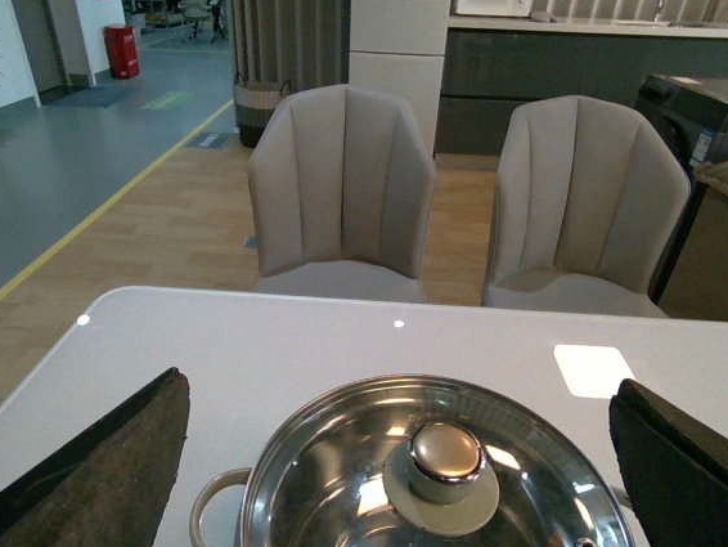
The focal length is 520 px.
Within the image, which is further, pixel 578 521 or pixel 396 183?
pixel 396 183

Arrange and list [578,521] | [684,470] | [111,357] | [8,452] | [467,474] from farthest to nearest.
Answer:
1. [111,357]
2. [8,452]
3. [578,521]
4. [467,474]
5. [684,470]

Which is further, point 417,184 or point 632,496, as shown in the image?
point 417,184

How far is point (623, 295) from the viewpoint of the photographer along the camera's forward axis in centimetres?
135.5

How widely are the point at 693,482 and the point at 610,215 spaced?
1.38 meters

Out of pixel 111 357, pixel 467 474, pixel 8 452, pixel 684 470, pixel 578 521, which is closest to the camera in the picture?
pixel 684 470

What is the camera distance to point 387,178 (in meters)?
1.33

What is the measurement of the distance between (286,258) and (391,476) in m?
1.16

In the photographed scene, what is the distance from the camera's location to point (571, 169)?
129.5 cm

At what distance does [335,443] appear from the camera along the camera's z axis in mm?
395

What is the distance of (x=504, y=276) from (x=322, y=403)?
1082 millimetres

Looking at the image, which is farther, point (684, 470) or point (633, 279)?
point (633, 279)

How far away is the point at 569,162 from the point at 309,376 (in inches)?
37.50

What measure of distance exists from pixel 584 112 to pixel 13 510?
1379 mm

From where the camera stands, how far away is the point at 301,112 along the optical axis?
4.312 feet

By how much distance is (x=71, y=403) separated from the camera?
1.909 feet

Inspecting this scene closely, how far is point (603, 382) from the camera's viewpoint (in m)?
0.66

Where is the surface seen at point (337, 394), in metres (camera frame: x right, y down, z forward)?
(-0.021, 0.095, 0.403)

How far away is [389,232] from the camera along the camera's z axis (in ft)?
4.57

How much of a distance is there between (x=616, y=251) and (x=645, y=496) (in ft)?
4.58

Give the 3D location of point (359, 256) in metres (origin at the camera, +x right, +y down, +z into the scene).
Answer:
(-0.014, -0.048, 1.479)

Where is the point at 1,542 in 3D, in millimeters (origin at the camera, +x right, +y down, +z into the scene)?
(-41, 31, 56)

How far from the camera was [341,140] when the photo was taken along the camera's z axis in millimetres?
1349
